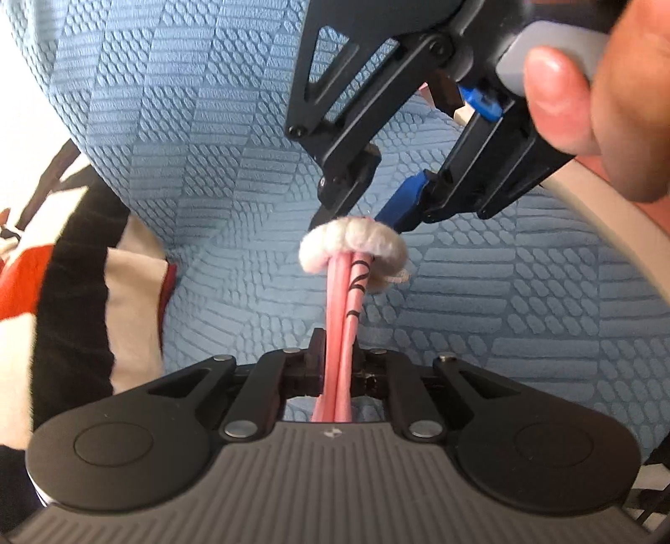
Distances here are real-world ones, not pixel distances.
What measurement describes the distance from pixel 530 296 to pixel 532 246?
36mm

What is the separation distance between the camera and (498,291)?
0.165 m

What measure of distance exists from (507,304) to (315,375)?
0.398 feet

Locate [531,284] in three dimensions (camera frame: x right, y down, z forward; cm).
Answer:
(11.5, 1.2, 15.8)

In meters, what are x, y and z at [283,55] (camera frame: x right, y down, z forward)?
(-0.050, -0.208, 0.263)

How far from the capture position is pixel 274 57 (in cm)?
26.2

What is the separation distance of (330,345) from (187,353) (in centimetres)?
18.3

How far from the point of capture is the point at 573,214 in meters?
0.173

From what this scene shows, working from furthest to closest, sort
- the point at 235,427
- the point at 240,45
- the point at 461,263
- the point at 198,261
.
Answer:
1. the point at 198,261
2. the point at 240,45
3. the point at 461,263
4. the point at 235,427

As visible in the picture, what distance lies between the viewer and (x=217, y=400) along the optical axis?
75 millimetres

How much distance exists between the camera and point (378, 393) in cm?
9.7

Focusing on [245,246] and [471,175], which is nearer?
[471,175]

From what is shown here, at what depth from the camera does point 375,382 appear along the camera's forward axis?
9.7 cm

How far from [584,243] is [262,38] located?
32.5 centimetres

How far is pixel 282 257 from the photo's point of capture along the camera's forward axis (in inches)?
10.27

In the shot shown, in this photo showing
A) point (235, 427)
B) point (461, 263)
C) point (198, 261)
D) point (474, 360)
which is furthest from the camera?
point (198, 261)

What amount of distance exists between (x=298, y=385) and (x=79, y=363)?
0.685 ft

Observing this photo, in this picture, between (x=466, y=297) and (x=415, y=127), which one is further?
(x=415, y=127)

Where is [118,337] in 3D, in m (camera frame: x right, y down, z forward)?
(-0.197, 0.068, 0.234)

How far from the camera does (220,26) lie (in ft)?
0.742

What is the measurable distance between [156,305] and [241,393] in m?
0.271

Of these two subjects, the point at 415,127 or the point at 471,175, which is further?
the point at 415,127

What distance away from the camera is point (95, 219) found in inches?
11.00
